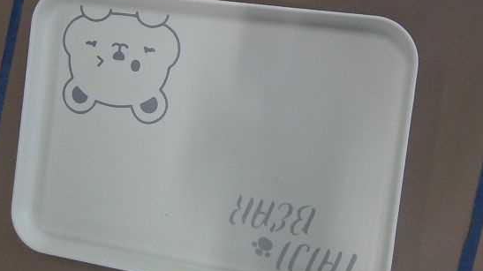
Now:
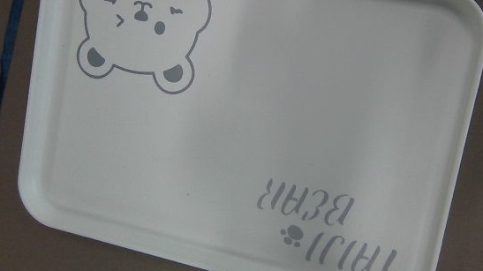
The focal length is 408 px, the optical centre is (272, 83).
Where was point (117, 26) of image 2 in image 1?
[98, 66]
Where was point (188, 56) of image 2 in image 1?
[161, 89]
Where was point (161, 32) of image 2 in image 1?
[136, 69]
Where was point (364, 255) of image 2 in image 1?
[328, 261]
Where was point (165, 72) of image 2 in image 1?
[142, 105]
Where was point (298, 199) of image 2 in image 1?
[265, 213]
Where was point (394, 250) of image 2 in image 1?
[354, 254]
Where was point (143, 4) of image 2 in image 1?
[120, 46]
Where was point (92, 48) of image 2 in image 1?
[76, 87]
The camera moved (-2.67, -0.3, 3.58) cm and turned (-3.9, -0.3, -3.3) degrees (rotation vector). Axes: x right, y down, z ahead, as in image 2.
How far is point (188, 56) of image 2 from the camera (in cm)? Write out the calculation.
In image 1: (161, 89)
Lens distortion: small
With the camera's turn undone = (161, 89) rotated by (3.9, 0.3, 3.3) degrees = (164, 55)
Parallax in x = 164 − 188 = -24 px
Pixels from centre = 164 − 272 = -108 px
Depth = (focal length × move right − pixels from centre × move ahead) / parallax = (408 × (-2.67) − (-108) × 3.58) / (-24) = (-1089.36 − (-386.64)) / (-24) = -702.72 / (-24) = 29.3 cm
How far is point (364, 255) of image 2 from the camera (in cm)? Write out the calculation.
In image 1: (328, 261)
Lens distortion: small
With the camera's turn undone = (328, 261) rotated by (3.9, 0.3, 3.3) degrees = (319, 232)
Parallax in x = 319 − 364 = -45 px
Pixels from centre = 319 − 272 = 47 px
Depth = (focal length × move right − pixels from centre × move ahead) / parallax = (408 × (-2.67) − 47 × 3.58) / (-45) = (-1089.36 − 168.26) / (-45) = -1257.62 / (-45) = 27.9 cm
